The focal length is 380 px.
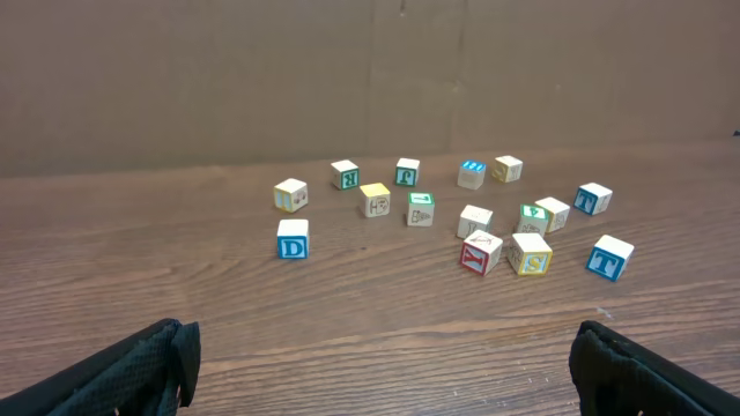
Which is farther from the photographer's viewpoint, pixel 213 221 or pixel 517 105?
pixel 517 105

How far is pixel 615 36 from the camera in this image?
2.047ft

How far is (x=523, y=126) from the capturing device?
67.3 cm

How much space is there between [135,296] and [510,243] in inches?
14.38

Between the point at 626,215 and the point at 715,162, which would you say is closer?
the point at 626,215

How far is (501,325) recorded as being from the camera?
32.3 centimetres

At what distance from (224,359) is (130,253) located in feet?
0.622

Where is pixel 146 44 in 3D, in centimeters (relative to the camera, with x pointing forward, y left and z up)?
(49.7, 30.0, 22.0)

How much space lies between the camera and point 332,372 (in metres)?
0.277

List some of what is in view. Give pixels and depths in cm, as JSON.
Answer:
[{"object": "cardboard wall", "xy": [232, 81], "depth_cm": 54.1}]

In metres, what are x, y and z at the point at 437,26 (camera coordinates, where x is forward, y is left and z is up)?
(0.557, -0.099, 0.273)

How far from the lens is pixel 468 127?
65.2cm

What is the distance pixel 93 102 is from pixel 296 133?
28.3cm

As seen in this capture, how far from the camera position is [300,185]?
467 millimetres

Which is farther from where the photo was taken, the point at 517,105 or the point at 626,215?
the point at 517,105

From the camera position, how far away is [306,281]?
36.3cm

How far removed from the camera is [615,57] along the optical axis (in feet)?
2.109

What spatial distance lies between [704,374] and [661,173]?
43.3cm
